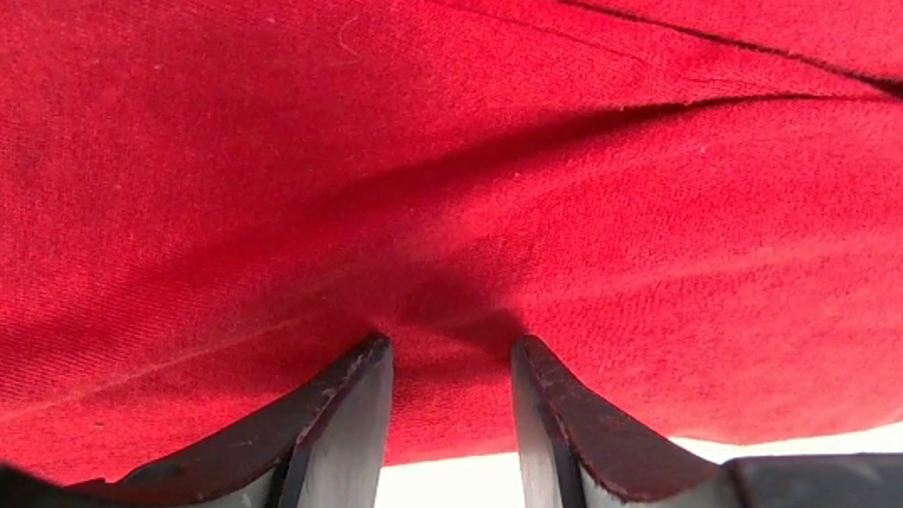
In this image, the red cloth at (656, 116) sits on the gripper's right.
